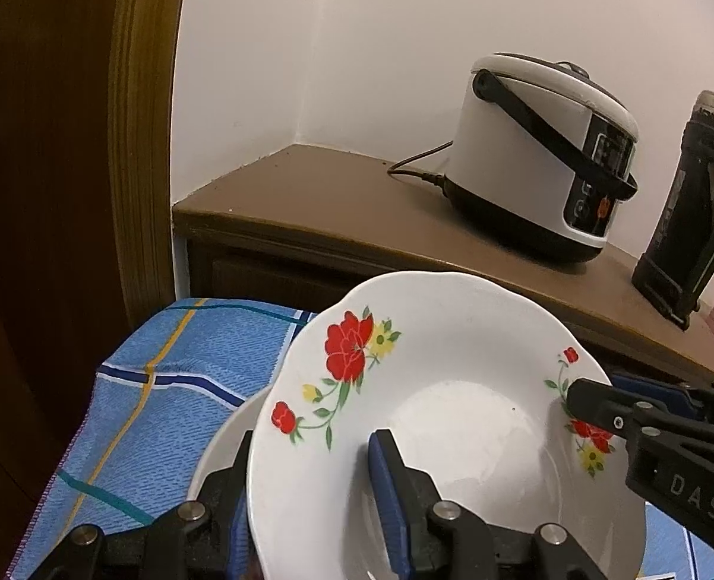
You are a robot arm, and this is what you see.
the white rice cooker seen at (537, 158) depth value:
28.6 centimetres
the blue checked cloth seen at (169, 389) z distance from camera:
16.8 centimetres
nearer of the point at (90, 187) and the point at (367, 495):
the point at (367, 495)
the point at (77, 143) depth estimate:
16.0 centimetres
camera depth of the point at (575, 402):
13.9 centimetres
